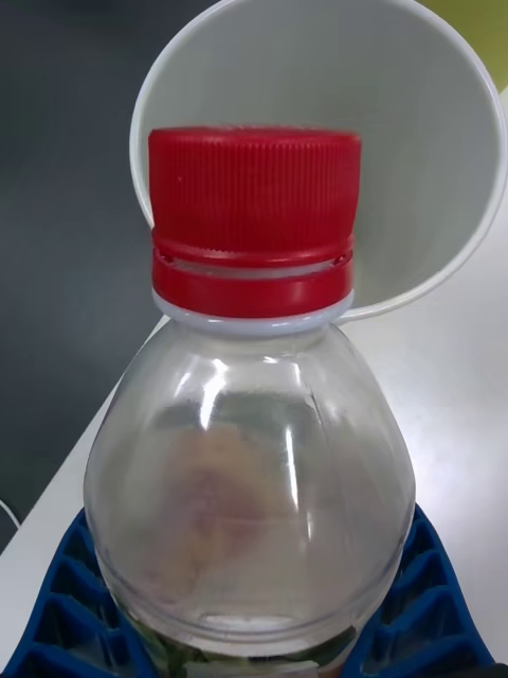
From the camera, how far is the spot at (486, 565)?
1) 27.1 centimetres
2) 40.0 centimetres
2
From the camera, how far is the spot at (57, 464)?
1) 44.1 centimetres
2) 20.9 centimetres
1
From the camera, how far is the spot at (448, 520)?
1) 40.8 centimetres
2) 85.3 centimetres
1
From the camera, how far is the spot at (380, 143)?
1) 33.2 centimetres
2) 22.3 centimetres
1
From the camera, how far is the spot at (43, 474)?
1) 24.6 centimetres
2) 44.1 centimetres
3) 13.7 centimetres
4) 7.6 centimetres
2
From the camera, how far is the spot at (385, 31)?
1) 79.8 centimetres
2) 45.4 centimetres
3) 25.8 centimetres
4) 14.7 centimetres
3
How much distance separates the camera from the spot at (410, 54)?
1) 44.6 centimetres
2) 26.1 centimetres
2
